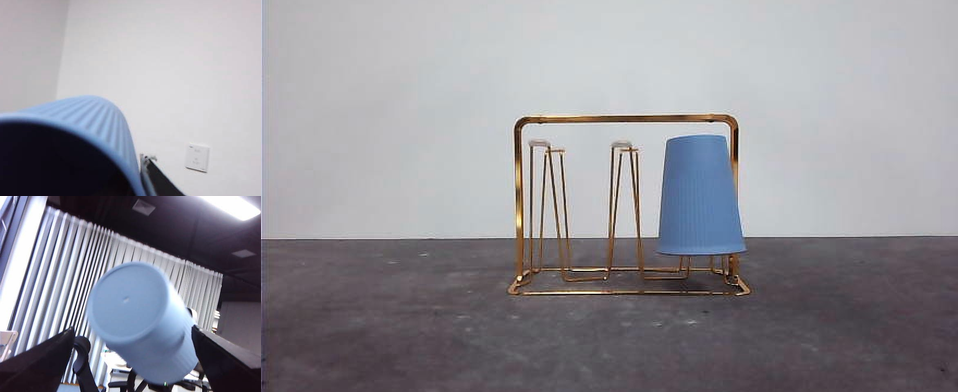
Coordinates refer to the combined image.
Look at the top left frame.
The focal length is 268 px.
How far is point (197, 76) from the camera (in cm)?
99.3
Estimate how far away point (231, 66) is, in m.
0.936
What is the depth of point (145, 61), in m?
1.105
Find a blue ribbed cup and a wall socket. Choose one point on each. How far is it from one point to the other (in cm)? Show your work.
Blue ribbed cup: at (65, 124), depth ≈ 8.7 cm
Wall socket: at (197, 157), depth ≈ 96.8 cm
Difference across the image ≈ 27.8 cm
Depth difference = 96.8 − 8.7 = 88.1 cm
Total distance = √(difference across the image² + depth difference²) = √(27.8² + 88.1²) = 92.4 cm
